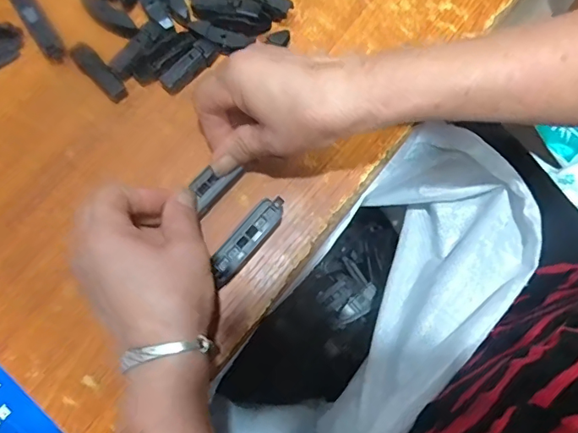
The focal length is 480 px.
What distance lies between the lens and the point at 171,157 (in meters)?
0.363

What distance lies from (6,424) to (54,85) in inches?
9.71

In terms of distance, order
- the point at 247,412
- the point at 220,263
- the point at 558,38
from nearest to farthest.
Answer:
1. the point at 558,38
2. the point at 220,263
3. the point at 247,412

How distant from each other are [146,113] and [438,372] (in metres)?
0.281

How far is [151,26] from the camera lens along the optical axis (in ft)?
1.215

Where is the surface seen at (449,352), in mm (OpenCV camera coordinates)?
(111, 93, 334)

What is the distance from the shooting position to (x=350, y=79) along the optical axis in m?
0.277

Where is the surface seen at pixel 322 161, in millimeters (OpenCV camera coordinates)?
(25, -40, 360)

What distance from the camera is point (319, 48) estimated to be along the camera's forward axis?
0.379 metres

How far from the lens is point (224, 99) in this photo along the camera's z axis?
30.3 centimetres

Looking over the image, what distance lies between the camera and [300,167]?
358 mm

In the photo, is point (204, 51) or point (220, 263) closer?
point (220, 263)

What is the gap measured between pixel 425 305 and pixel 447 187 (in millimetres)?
107

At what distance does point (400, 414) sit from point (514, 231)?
169mm

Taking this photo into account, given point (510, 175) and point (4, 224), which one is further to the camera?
point (510, 175)

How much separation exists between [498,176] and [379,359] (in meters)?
0.172

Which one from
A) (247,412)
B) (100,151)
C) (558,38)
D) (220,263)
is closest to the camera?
(558,38)

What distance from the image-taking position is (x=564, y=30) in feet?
0.843

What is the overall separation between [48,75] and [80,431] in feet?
0.865

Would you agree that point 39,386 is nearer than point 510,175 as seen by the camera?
Yes

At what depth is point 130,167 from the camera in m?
0.359

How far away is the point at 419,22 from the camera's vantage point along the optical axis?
38.4 centimetres

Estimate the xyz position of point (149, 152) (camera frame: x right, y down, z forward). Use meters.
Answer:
(-0.104, -0.048, 0.364)
